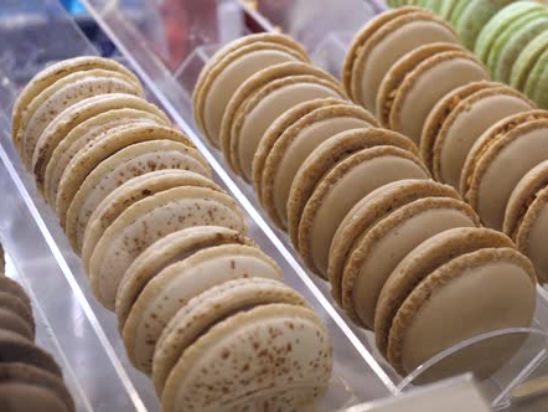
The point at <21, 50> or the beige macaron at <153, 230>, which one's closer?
beige macaron at <153, 230>

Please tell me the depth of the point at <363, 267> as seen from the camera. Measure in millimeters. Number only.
387

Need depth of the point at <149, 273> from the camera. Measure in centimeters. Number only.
36.8

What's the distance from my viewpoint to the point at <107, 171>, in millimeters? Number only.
403

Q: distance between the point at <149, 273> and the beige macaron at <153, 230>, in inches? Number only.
0.8

